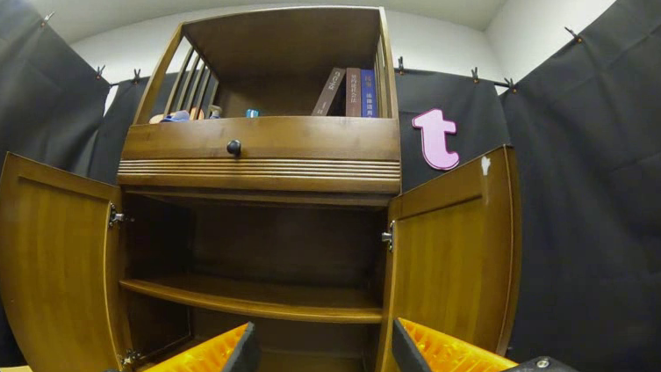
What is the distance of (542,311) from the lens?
0.76 metres

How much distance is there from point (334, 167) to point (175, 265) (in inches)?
24.20

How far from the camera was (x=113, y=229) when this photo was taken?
481 mm

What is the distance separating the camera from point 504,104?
1295 millimetres

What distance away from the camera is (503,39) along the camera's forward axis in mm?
1796

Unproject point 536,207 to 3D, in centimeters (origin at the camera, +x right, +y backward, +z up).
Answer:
(88.9, -97.7, -9.9)

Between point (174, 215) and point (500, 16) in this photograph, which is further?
point (500, 16)

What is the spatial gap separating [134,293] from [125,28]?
306.9 cm

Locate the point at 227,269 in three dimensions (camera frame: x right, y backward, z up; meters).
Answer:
(-0.334, -0.843, -0.308)

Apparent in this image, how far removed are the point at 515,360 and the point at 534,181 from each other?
0.89 meters

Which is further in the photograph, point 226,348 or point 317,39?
point 317,39

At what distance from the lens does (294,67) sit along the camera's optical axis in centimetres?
96.8

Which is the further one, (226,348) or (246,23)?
(246,23)

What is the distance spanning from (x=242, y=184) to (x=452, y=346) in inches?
17.80

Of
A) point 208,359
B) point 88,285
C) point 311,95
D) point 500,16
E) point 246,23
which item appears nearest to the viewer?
point 208,359

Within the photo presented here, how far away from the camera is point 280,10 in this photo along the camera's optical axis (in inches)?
26.25

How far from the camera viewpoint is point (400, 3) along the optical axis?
2001 millimetres

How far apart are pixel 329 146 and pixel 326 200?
11.1cm

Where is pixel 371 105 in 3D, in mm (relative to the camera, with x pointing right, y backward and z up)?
(116, -753, 252)

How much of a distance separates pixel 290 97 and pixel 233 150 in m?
0.63

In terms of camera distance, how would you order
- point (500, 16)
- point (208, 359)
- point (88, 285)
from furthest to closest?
point (500, 16), point (88, 285), point (208, 359)

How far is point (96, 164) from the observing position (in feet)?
3.64

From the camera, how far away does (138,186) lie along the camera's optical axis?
51.0cm
